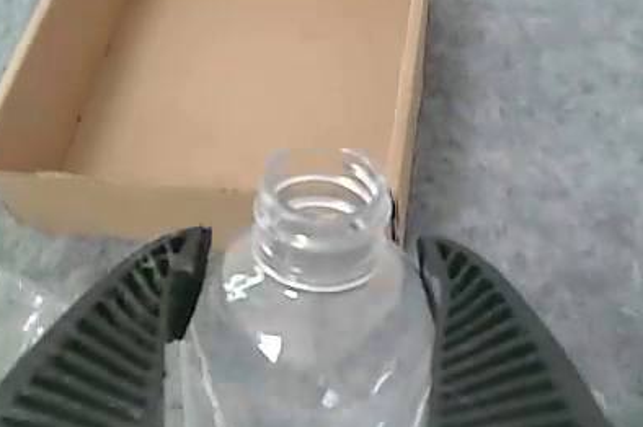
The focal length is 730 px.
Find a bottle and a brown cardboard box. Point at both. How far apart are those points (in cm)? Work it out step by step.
Bottle: at (281, 375), depth: about 12.2 cm
Brown cardboard box: at (216, 25), depth: about 36.7 cm
Difference in the image plane: about 10.4 cm
Depth difference = 36.7 - 12.2 = 24.5 cm
Straight-line distance = sqrt(difference in the image plane^2 + depth difference^2) = sqrt(10.4^2 + 24.5^2) = 26.6 cm
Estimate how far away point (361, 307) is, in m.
0.12
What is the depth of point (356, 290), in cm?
12.1
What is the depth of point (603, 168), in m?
0.31
